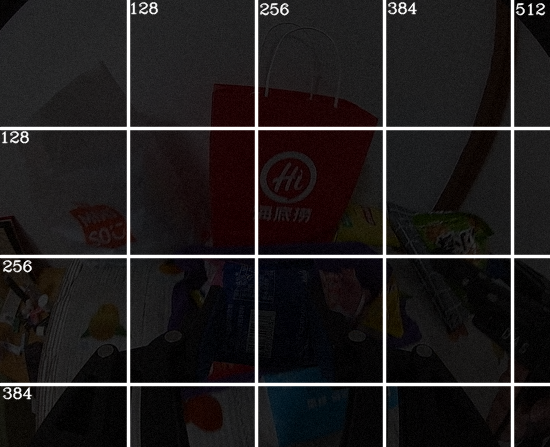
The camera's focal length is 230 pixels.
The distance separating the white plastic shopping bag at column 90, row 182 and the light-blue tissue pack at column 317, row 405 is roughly 34.9 cm.
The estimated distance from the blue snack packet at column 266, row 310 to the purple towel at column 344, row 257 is 34.0 cm.
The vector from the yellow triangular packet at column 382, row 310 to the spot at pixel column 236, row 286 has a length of 26.5 cm.
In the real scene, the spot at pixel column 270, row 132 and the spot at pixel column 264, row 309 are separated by 23.7 cm, point to point.
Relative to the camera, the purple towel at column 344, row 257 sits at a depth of 41.9 cm.
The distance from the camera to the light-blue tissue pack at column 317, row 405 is 18.1 cm.
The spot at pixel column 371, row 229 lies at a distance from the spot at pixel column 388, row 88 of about 29.9 cm.
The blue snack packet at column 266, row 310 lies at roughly 10.7 cm from the camera.
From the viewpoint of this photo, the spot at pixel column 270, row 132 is 28.4 cm away.
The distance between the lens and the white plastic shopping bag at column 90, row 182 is 20.4 cm.
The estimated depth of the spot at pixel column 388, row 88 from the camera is 36.1 cm.
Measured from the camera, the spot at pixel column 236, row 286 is 11.3 cm away.
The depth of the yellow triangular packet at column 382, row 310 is 29.1 cm.
